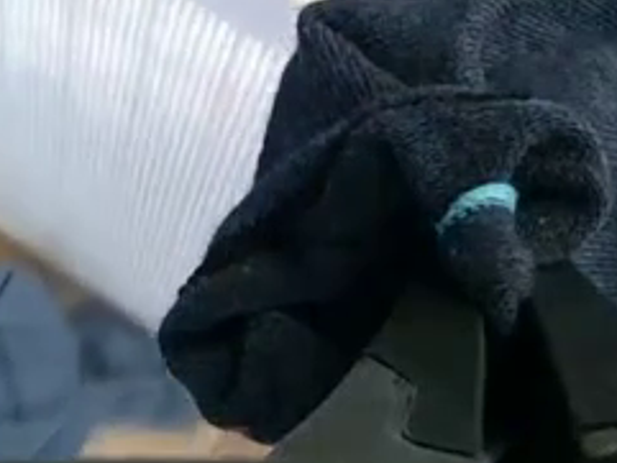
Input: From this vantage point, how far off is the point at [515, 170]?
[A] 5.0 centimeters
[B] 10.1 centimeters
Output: [B] 10.1 centimeters
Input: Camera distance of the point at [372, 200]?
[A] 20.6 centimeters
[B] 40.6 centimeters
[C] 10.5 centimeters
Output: [C] 10.5 centimeters
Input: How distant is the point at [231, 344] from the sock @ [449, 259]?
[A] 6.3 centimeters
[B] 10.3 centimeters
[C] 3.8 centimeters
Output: [C] 3.8 centimeters
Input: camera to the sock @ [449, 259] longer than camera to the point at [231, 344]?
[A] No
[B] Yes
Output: [A] No
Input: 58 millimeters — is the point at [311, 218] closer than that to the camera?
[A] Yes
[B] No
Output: [B] No
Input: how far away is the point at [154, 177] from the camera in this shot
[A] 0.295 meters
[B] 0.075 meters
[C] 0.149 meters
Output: [A] 0.295 meters
